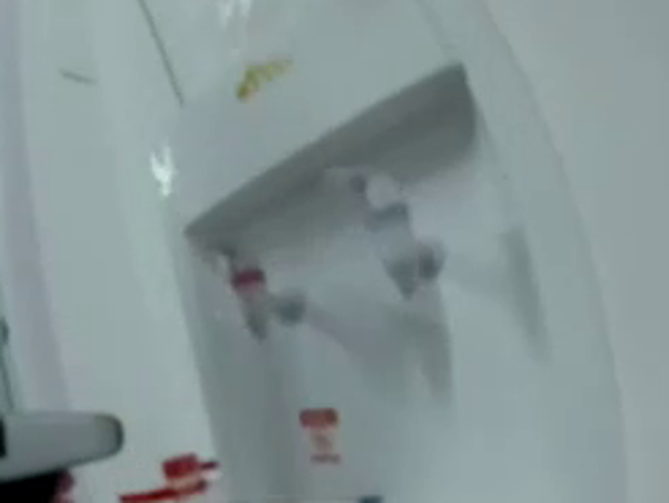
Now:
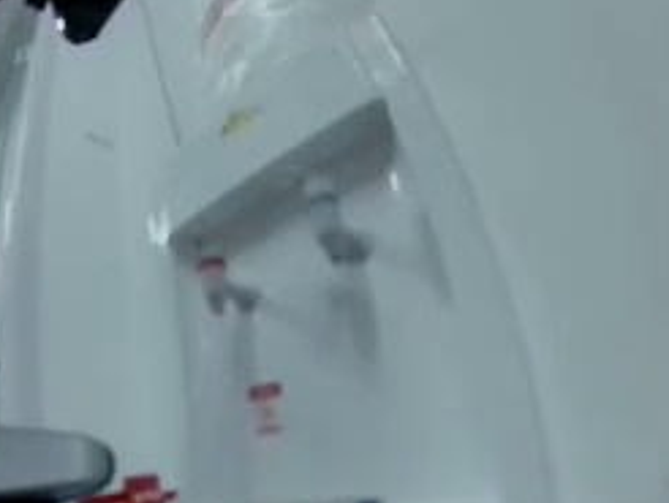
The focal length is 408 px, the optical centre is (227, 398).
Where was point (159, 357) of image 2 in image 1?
[178, 321]
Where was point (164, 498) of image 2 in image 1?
[204, 477]
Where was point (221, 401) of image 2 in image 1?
[267, 421]
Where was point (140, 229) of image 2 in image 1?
[142, 181]
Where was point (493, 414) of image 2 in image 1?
[584, 489]
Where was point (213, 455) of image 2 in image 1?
[263, 476]
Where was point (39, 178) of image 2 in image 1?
[19, 135]
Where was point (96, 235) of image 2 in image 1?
[92, 189]
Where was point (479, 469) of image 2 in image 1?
out of view
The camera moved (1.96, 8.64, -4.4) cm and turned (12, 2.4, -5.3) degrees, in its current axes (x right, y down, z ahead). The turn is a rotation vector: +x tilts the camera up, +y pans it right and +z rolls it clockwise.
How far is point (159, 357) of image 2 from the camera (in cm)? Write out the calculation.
Match in image 1: (178, 321)
Lens distortion: small
Without the rotation = (178, 321) rotated by (-12, -2.4, 5.3) degrees = (165, 402)
Shift in y = 402 - 357 = 45 px
Pixels from centre = 402 - 398 = 4 px
Depth = (focal length * move down - pixels from centre * move ahead) / shift = (408 * 8.64 - 4 * (-4.4)) / 45 = (3525.12 - (-17.6)) / 45 = 3542.72 / 45 = 78.7 cm
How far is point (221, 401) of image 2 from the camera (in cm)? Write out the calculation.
Match in image 1: (267, 421)
Lens distortion: small
Without the rotation = (267, 421) rotated by (-12, -2.4, 5.3) degrees = (244, 512)
Shift in y = 512 - 401 = 111 px
Pixels from centre = 512 - 398 = 114 px
Depth = (focal length * move down - pixels from centre * move ahead) / shift = (408 * 8.64 - 114 * (-4.4)) / 111 = (3525.12 - (-501.6)) / 111 = 4026.72 / 111 = 36.3 cm
